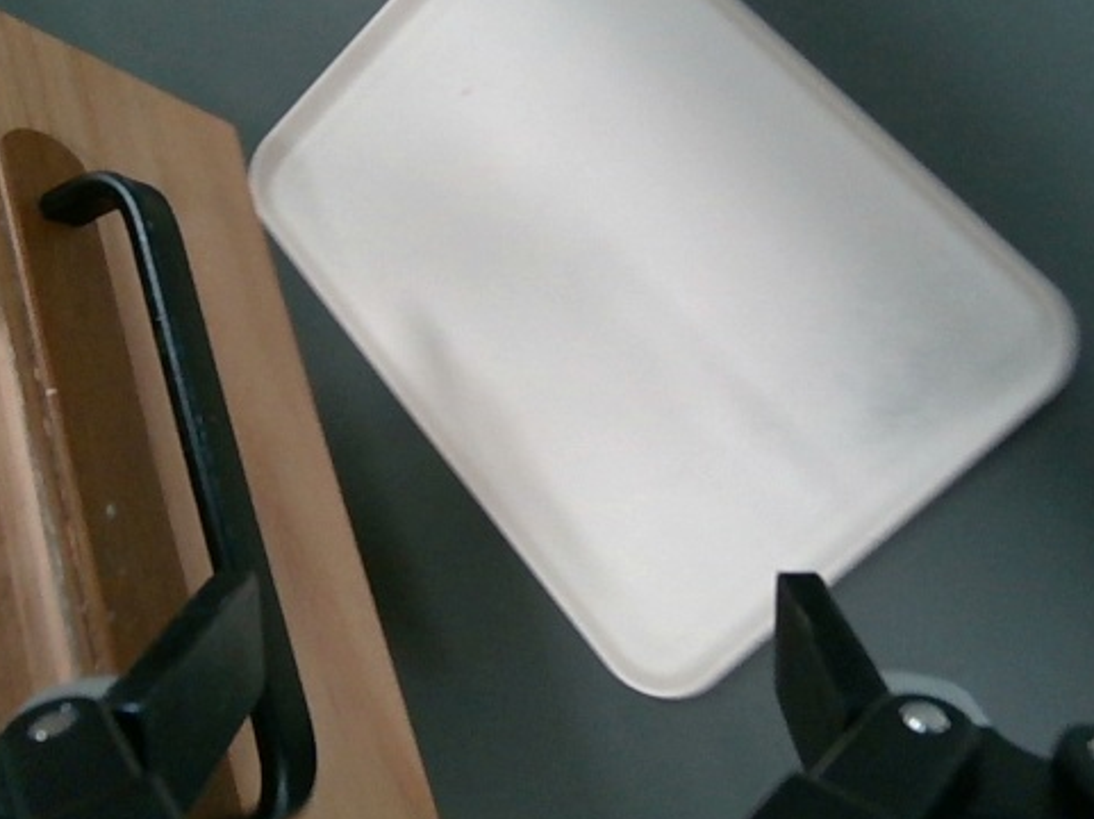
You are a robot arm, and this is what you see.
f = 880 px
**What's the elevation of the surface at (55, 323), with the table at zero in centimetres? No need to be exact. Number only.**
28

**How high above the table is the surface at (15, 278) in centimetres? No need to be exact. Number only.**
28

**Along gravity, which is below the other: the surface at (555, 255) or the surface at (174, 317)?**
surface at (555, 255)

